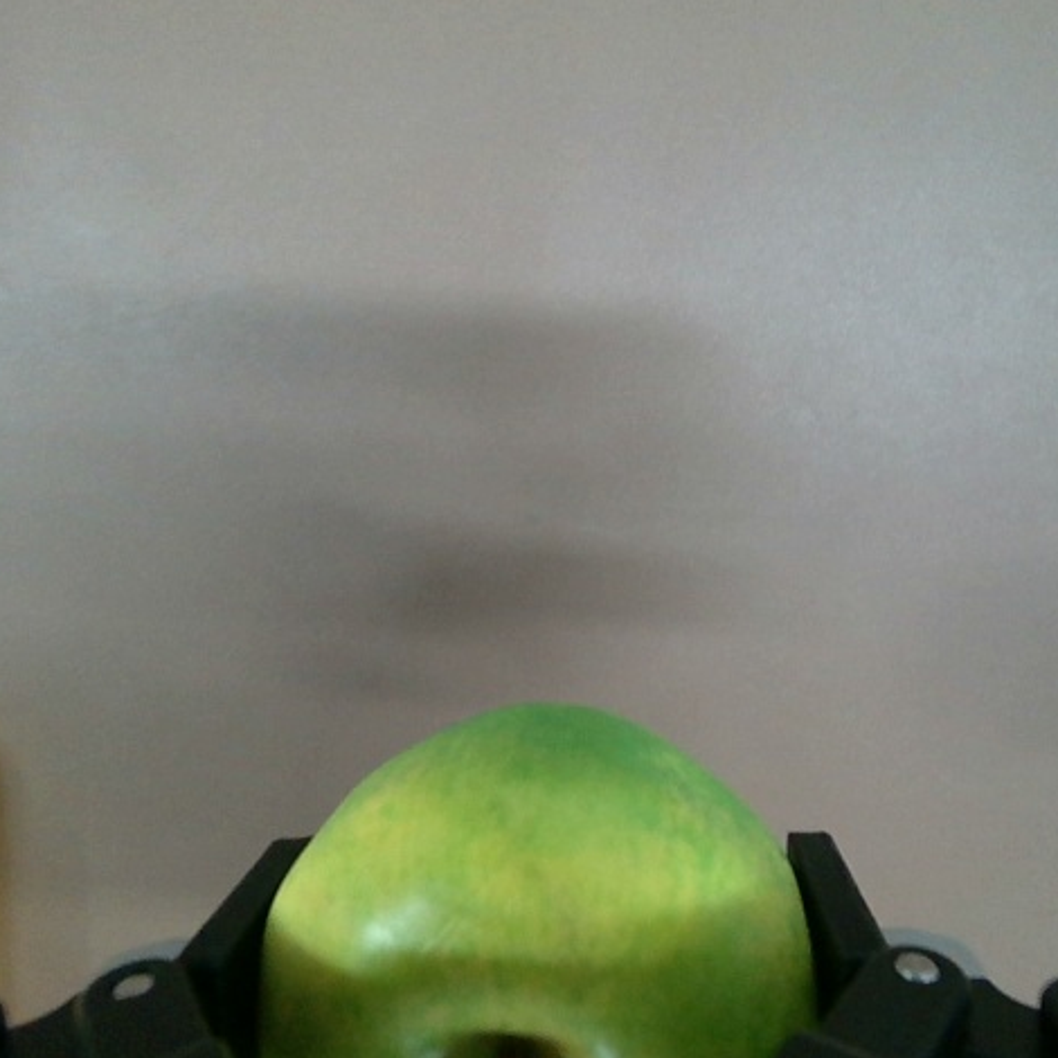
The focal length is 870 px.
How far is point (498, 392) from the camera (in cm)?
34.3
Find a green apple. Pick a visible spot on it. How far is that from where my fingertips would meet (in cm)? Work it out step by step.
Where the fingertips would meet: at (553, 856), depth ≈ 16.4 cm
Green apple: at (543, 897), depth ≈ 10.8 cm
Forward = object depth − fingertip depth = 10.8 − 16.4 = -5.6 cm
Right of the fingertips ≈ 0.2 cm
Down from the fingertips ≈ -1.5 cm
Total distance = √(forward² + right² + down²) = √((-5.6)² + 0.2² + (-1.5)²) = 5.8 cm
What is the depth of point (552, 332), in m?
0.34
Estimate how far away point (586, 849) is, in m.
0.11
